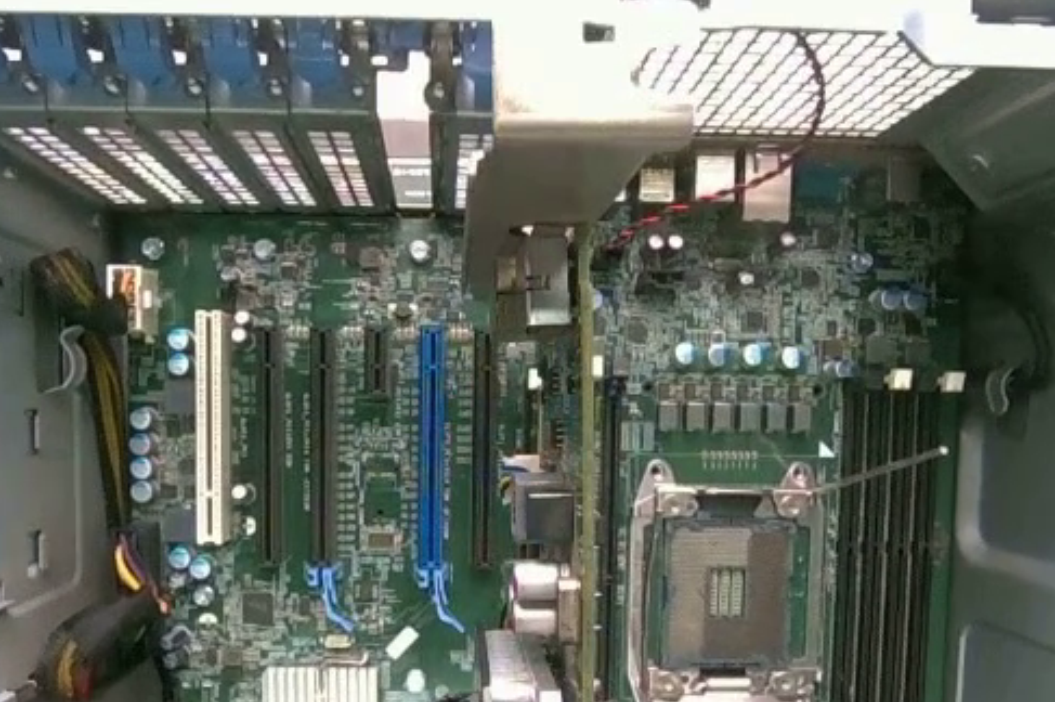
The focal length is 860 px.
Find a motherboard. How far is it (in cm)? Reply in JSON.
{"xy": [352, 451], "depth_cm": 32.8}
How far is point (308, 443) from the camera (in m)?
0.33
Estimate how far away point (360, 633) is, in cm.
33.2
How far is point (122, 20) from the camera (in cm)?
19.5
